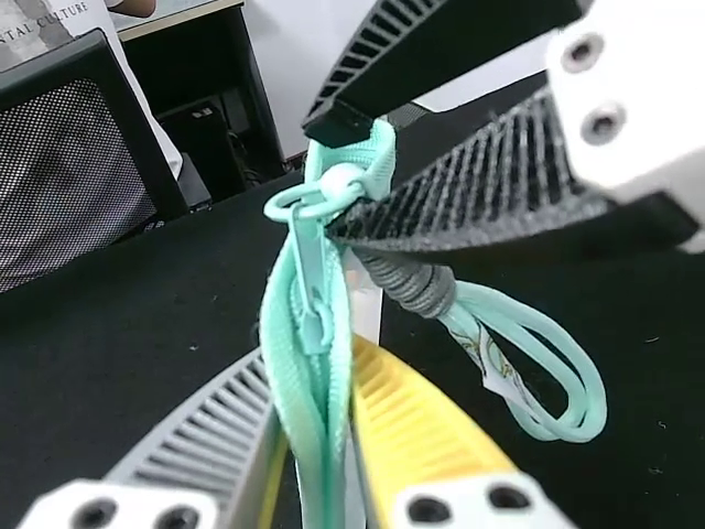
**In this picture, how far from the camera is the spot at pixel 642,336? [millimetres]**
326 mm

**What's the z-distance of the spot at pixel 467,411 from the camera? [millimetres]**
310 mm

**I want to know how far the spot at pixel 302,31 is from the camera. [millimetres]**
1625 mm

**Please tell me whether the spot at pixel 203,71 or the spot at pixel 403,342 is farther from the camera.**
the spot at pixel 203,71

